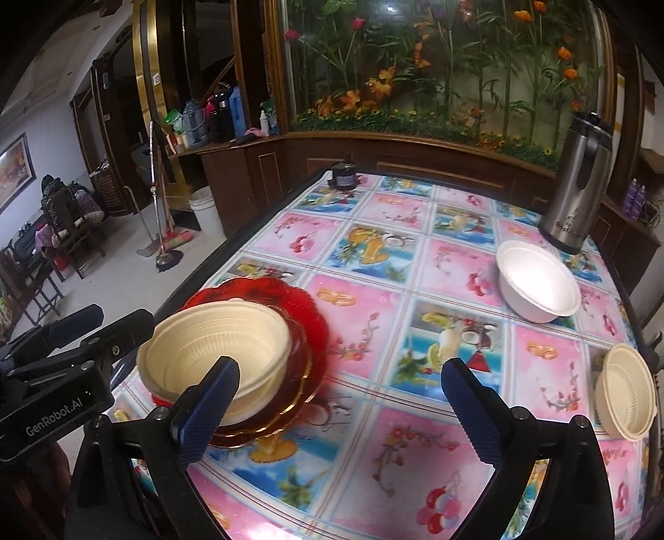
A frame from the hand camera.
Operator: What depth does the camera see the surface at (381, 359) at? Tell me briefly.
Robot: The camera is 269 millimetres from the surface at (381, 359).
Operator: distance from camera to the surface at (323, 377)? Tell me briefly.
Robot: That's 207 millimetres.
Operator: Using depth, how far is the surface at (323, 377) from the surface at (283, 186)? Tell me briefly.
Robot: My estimate is 1524 millimetres.
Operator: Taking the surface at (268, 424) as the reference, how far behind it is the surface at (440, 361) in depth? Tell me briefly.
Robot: 70 millimetres.
